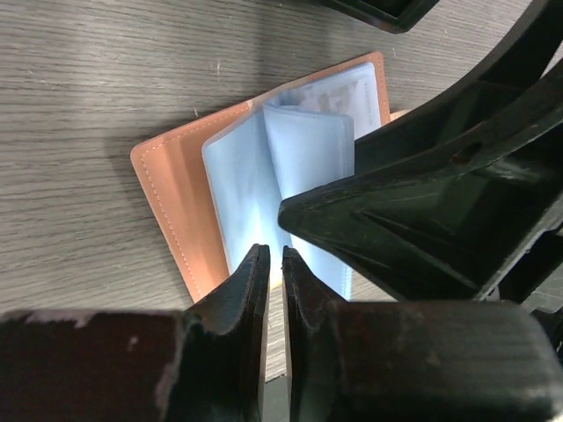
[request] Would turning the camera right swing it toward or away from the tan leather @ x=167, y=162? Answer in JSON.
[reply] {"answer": "away from"}
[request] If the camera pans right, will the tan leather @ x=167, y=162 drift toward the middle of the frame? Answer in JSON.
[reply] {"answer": "no"}
